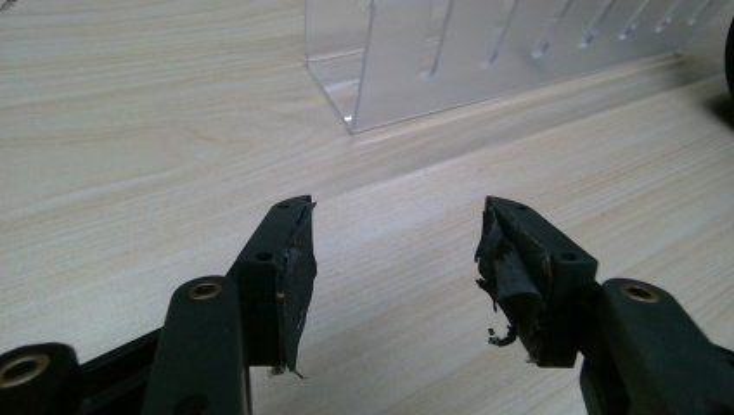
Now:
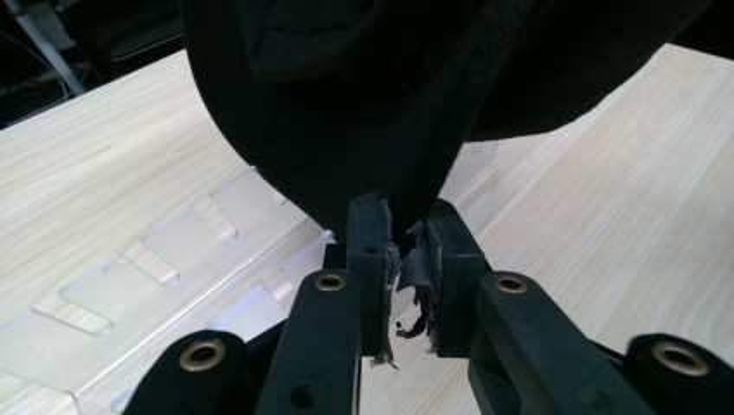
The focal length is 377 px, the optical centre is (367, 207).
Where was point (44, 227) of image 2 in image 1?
out of view
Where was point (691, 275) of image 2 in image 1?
out of view
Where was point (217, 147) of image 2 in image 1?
out of view
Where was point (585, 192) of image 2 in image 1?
out of view
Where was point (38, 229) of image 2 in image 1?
out of view
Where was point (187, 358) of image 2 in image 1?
on the gripper
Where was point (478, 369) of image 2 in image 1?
on the gripper
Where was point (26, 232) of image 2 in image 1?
out of view
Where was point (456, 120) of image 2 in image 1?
moved
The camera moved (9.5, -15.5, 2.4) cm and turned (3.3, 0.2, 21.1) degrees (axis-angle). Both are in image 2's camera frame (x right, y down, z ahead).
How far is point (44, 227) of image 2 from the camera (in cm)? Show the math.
In image 1: out of view, so can't triangulate
Estimated depth ~ 28.6 cm
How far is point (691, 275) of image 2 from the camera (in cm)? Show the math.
In image 1: out of view, so can't triangulate
Estimated depth ~ 22.2 cm
